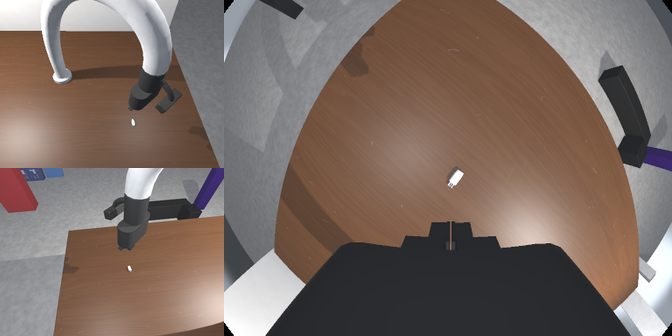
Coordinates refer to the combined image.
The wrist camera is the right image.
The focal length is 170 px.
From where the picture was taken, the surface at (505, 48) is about 20.4 centimeters away.
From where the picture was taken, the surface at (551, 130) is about 23.0 centimeters away.
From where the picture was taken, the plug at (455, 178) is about 24.3 centimeters away.
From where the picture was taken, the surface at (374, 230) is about 27.3 centimeters away.
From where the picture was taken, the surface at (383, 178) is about 25.1 centimeters away.
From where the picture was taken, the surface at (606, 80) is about 66.6 centimeters away.
